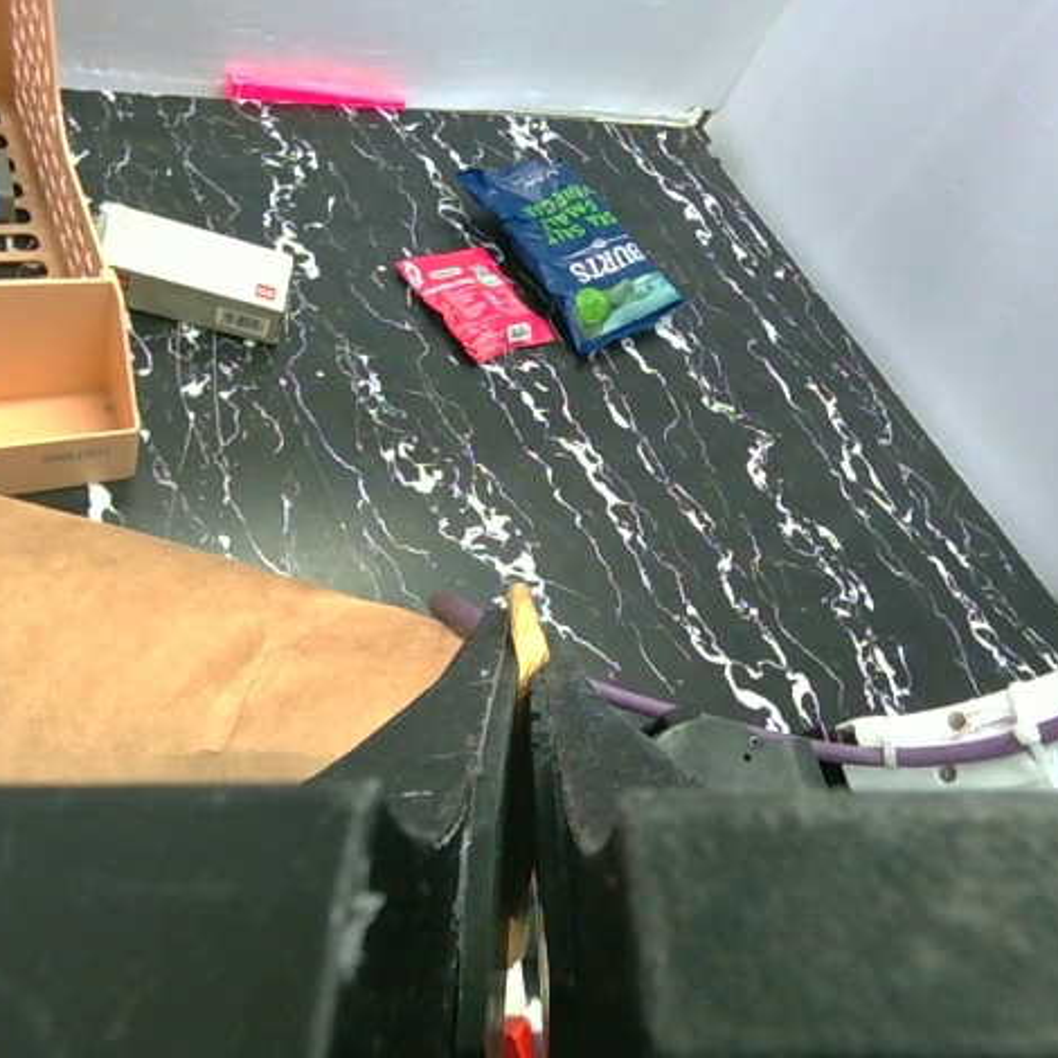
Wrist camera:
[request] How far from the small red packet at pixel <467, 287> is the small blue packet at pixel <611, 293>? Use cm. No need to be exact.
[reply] ~12 centimeters
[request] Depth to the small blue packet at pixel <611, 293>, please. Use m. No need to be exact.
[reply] ~0.71 meters
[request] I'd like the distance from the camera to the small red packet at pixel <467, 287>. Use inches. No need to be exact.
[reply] ~27 inches
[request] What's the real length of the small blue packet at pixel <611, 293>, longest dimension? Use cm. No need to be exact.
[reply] ~17 centimeters
